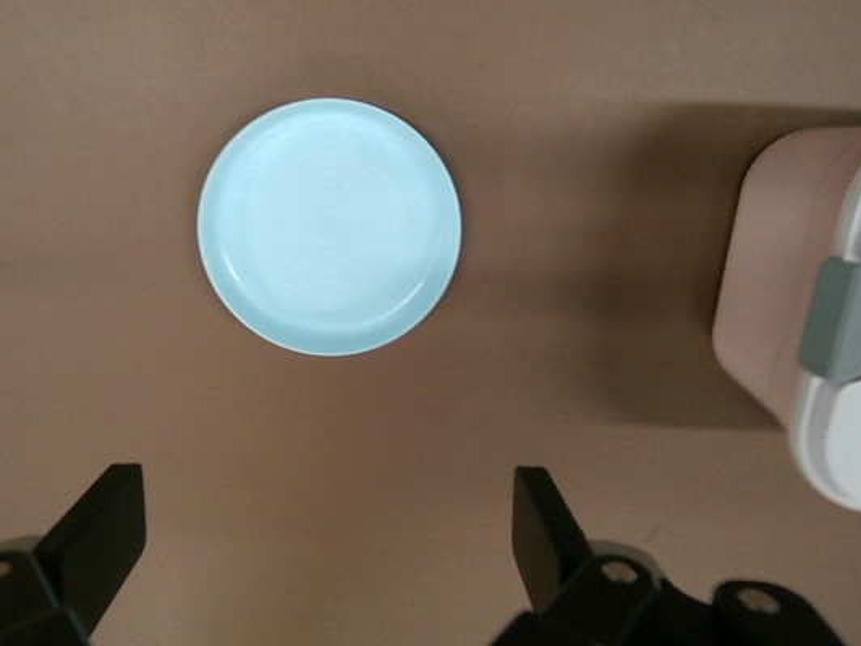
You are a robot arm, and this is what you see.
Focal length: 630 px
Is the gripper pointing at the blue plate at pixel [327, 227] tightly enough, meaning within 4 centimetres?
no
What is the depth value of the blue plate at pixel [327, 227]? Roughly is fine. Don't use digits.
forty-six centimetres
